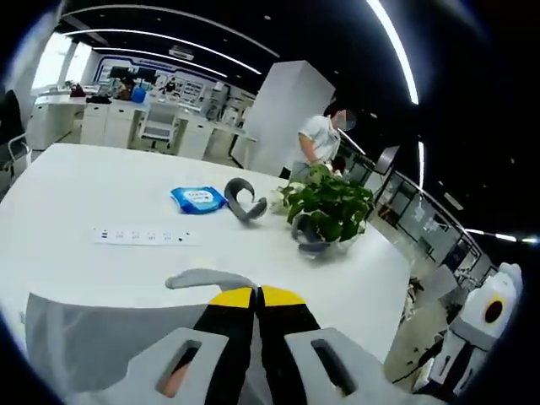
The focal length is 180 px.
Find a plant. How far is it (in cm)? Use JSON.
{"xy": [338, 204], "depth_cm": 59.8}
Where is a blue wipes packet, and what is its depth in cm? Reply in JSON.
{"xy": [194, 200], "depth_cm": 54.2}
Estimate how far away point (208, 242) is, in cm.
45.4
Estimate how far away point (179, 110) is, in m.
2.16
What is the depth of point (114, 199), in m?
0.39
